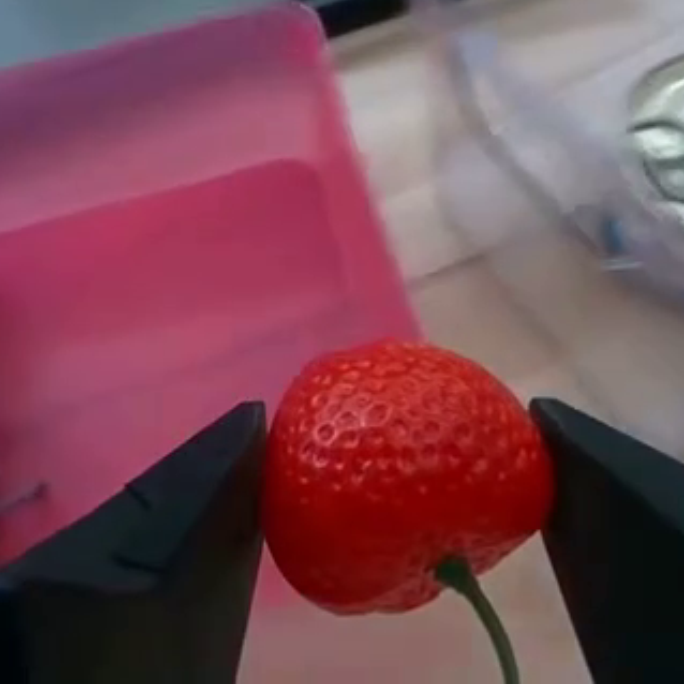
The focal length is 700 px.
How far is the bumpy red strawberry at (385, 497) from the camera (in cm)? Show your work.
True size ≈ 3.6 cm
Endpoints: (264, 474), (542, 527)
Size in pixels = sqrt((542 - 264)^2 + (527 - 474)^2) = 283 px
Distance from the camera = focal length * true size / size in pixels = 700 * 3.6 / 283 = 8.9 cm
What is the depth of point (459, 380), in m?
0.092
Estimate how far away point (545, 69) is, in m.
0.298
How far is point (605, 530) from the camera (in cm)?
8.1
